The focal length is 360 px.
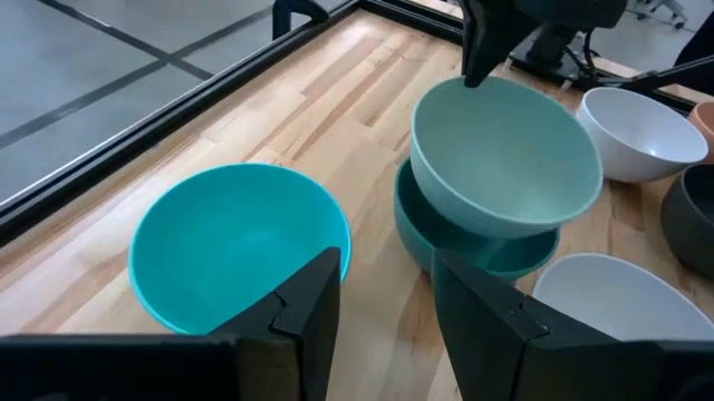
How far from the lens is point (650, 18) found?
141.23 inches

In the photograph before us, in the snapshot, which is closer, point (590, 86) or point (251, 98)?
point (251, 98)

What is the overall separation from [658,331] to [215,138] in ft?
1.54

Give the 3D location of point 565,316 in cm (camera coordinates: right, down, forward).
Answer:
(3.8, 2.1, 6.6)

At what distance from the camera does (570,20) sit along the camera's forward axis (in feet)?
0.65

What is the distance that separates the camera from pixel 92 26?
6.958 ft

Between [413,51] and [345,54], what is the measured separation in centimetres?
12.8

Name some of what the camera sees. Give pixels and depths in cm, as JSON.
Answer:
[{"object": "bright teal bowl", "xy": [237, 244], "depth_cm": 31.3}]

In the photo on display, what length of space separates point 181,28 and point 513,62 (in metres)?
2.31

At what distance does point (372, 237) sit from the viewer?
36.4 cm

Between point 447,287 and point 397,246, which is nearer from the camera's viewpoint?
point 447,287

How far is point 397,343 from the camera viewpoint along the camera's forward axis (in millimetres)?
299

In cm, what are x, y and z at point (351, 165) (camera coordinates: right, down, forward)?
(-0.9, -4.5, 42.7)

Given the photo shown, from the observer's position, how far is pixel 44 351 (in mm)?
34

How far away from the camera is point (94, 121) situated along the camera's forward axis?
1616 millimetres

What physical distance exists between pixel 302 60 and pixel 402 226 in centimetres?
37.2

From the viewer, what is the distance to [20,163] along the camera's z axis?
140.8cm

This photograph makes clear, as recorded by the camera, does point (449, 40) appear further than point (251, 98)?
Yes
